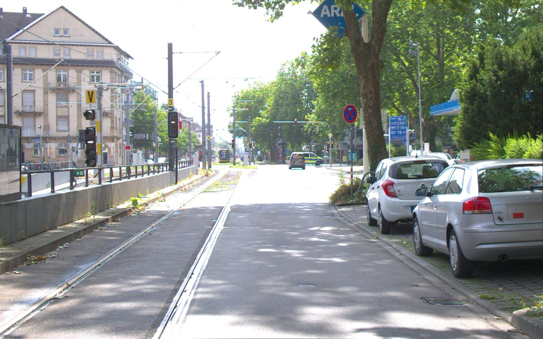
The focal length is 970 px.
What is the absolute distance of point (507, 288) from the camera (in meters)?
11.0

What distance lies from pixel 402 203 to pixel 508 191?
6.86 meters

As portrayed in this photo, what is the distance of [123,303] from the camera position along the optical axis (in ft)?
32.7

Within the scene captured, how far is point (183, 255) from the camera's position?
14739 millimetres

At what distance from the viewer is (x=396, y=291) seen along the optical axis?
1098 centimetres

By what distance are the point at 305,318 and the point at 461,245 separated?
363 centimetres

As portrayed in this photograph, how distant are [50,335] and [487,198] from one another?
5582 mm

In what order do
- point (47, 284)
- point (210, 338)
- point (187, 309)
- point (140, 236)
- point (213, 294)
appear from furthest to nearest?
point (140, 236), point (47, 284), point (213, 294), point (187, 309), point (210, 338)

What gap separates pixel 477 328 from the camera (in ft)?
28.2

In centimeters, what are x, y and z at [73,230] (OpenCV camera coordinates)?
(-369, 120, 1826)

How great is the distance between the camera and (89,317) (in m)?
9.13

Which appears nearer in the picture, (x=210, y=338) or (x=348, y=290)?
(x=210, y=338)

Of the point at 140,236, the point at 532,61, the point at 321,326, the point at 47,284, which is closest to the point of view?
the point at 321,326

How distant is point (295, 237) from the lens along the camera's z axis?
1804cm

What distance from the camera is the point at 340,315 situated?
9196 millimetres

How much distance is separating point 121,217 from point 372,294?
1274 cm

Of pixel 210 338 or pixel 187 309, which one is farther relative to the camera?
pixel 187 309

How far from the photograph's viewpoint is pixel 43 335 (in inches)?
324

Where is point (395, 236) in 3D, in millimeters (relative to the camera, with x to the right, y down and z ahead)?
(2358, 1303, 18169)

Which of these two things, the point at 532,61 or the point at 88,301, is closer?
the point at 88,301

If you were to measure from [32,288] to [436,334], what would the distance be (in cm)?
508

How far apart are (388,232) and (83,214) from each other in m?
6.52

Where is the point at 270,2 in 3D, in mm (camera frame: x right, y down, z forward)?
(41, -5429, 32281)
